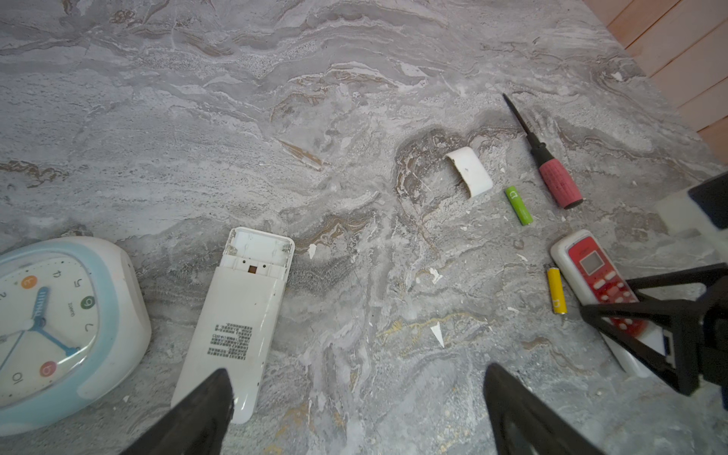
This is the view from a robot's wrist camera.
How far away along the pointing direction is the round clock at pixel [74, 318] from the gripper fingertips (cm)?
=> Approx. 6 centimetres.
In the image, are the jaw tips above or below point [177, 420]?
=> In the image, the jaw tips are above point [177, 420].
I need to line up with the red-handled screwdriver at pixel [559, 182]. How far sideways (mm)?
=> 234 millimetres right or so.
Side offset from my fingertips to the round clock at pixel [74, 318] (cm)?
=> 17 centimetres left to line up with the round clock at pixel [74, 318].
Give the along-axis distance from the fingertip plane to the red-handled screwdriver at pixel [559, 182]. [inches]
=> Still 9 inches.
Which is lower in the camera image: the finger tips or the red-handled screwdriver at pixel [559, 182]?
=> The finger tips are lower in the camera image.
